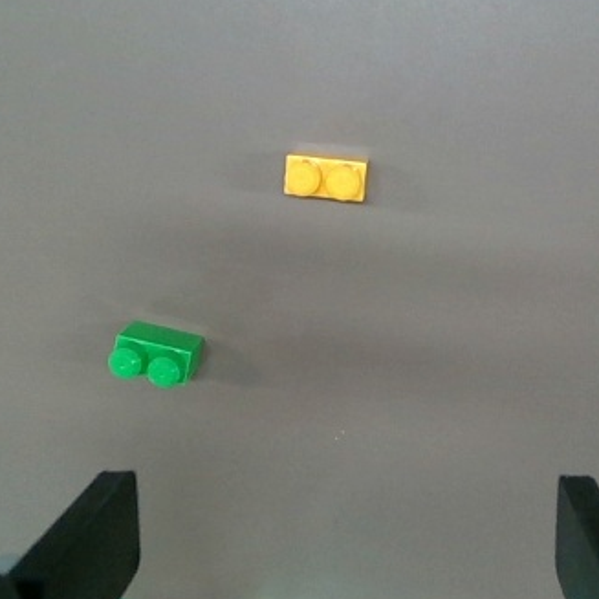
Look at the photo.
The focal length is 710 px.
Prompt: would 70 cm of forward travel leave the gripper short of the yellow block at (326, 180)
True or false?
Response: false

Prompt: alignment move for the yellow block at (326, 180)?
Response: left 4.3 cm / up 6.1 cm

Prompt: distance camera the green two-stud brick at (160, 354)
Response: 57.2 cm

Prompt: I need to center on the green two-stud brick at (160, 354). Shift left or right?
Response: left

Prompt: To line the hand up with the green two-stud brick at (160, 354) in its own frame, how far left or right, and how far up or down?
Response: left 18.1 cm / down 8.0 cm

